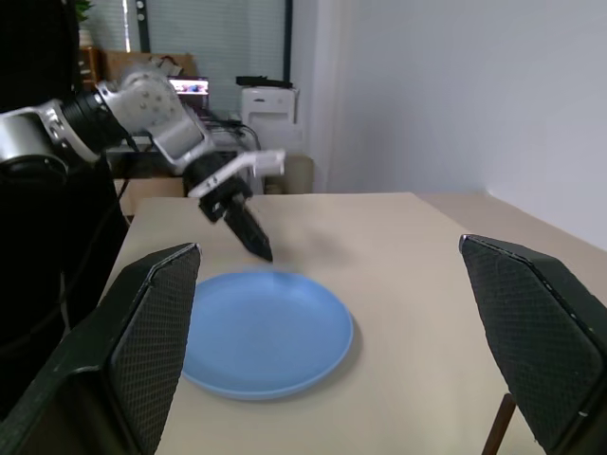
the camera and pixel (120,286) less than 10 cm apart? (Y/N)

Y

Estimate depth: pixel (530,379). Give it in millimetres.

73 mm

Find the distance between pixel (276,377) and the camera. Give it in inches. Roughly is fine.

13 in

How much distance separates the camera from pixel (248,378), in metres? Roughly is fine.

0.33 m

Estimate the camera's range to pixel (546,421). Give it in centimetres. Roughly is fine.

7 cm

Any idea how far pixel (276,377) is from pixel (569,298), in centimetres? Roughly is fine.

30 cm

